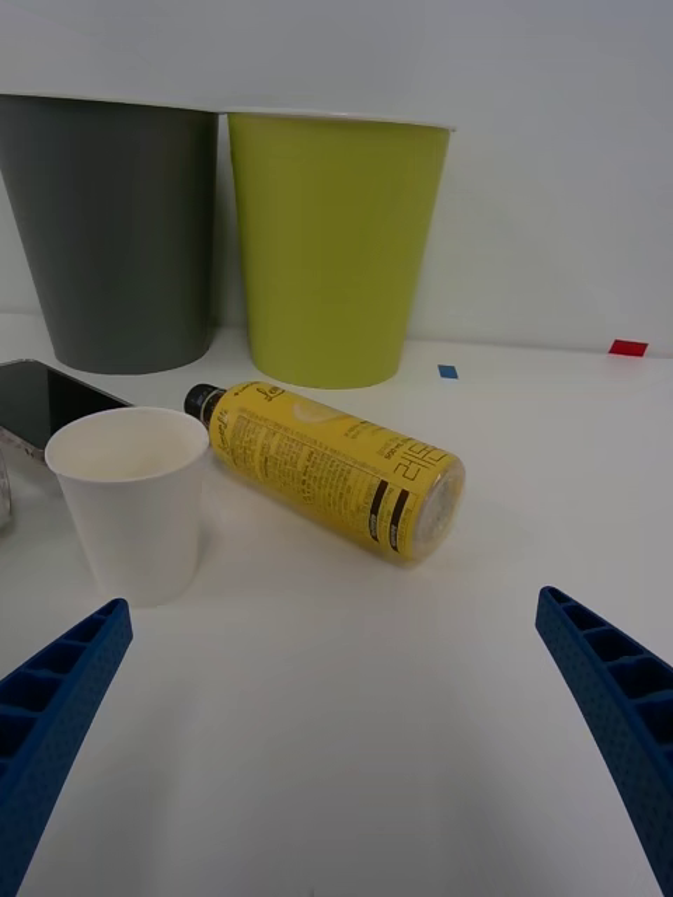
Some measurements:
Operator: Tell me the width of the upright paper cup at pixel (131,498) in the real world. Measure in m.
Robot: roughly 0.063 m
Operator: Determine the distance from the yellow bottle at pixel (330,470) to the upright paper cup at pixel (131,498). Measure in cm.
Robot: ~11.5 cm
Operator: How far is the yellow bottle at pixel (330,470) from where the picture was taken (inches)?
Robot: 12.3 in from the camera.
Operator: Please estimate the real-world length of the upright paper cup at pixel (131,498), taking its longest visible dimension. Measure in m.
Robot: Maybe 0.100 m.
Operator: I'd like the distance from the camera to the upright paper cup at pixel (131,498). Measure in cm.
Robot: About 23.4 cm from the camera.
